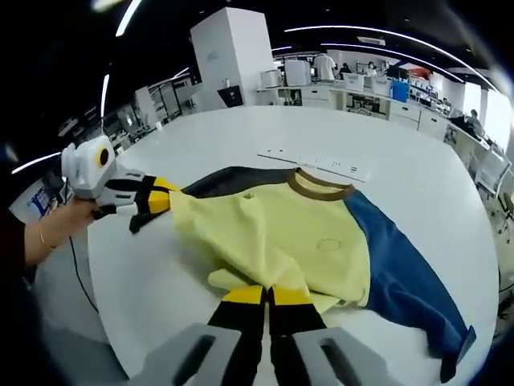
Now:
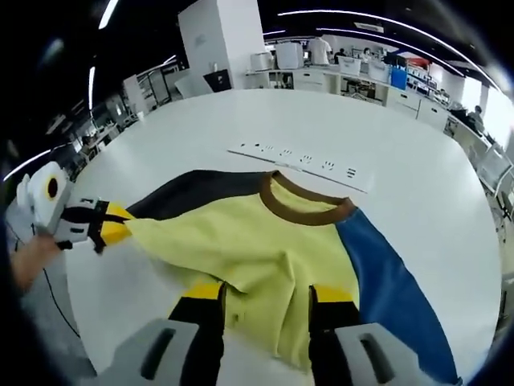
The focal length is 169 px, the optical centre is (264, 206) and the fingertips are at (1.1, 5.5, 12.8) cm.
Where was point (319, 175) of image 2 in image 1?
[329, 171]
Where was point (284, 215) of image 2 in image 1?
[307, 194]
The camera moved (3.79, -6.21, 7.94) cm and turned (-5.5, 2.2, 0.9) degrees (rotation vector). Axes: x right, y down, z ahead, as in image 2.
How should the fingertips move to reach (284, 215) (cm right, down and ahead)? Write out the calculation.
Match in image 1: (307, 194)
Lens distortion: small
With the camera's turn undone = (307, 194) rotated by (5.5, -2.2, -0.9) degrees = (300, 177)
Parallax in y = 177 − 215 = -38 px
Pixels from centre = 177 − 206 = -29 px
Depth = (focal length × move down − pixels from centre × move ahead) / parallax = (169 × (-6.21) − (-29) × 7.94) / (-38) = (-1049.49 − (-230.26)) / (-38) = -819.23 / (-38) = 21.6 cm
Right of the camera = (x − centre x) × depth / focal length = (284 − 264) × 21.6 / 169 = 2.6 cm
Down from the camera = (y − centre y) × depth / focal length = (215 − 206) × 21.6 / 169 = 1.2 cm
Offset = (right, down, depth) − fingertips = (2.6, 1.2, 21.6) − (1.1, 5.5, 12.8) = (1.5, -4.3, 8.8) cm
Is that point where the fingertips would close? no
